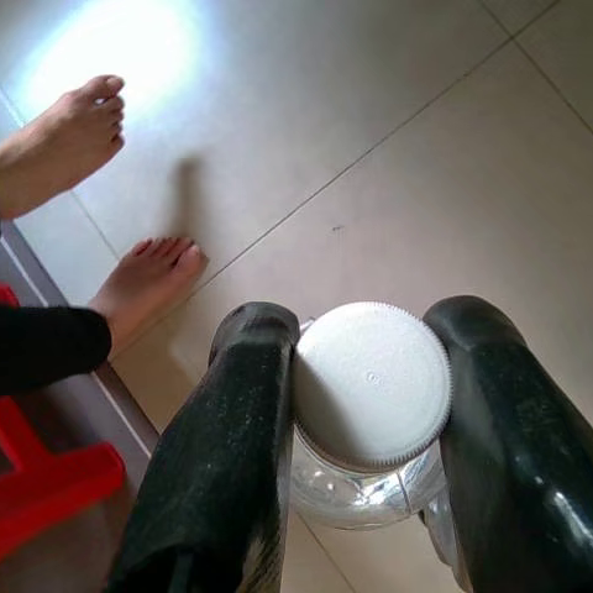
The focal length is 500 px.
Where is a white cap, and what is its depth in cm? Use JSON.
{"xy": [370, 371], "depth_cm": 8.1}
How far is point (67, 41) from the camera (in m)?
0.739
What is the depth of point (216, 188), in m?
0.695
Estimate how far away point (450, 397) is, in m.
0.079
